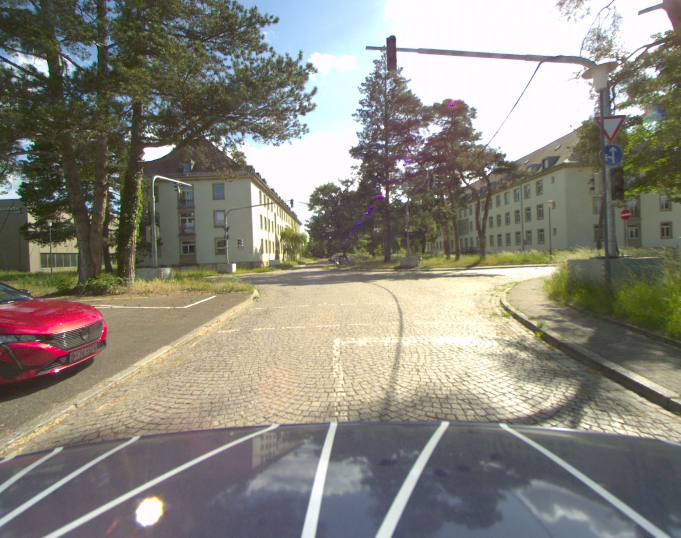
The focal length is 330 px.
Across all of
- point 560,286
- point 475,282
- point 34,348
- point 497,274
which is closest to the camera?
point 34,348

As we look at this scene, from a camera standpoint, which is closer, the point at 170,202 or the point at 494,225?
the point at 170,202

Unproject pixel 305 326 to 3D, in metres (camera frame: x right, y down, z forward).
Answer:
(-0.83, 1.36, 7.90)

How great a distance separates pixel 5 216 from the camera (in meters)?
40.9

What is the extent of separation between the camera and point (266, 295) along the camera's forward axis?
1457 cm

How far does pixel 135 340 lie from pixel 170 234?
128ft

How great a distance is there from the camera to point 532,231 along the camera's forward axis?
50.1 metres

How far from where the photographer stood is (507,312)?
28.5 feet

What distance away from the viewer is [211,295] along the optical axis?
44.9ft

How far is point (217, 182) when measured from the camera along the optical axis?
4112cm

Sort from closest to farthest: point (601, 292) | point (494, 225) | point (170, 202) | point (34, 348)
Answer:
point (34, 348) → point (601, 292) → point (170, 202) → point (494, 225)

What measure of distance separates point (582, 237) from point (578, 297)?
42.5 m

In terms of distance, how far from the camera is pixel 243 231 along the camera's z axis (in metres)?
41.5

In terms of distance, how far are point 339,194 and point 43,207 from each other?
36968 millimetres

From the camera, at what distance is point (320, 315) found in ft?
29.9

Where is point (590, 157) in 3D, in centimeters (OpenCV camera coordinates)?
(887, -396, 1174)

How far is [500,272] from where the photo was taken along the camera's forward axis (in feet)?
71.5

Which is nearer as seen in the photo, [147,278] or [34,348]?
[34,348]

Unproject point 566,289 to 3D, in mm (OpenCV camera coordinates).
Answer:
(6254, 574, 9284)

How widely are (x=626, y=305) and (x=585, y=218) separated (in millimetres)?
44334

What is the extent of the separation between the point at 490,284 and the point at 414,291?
15.1ft

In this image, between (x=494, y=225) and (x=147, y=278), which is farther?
(x=494, y=225)

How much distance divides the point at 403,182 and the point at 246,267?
22283 mm
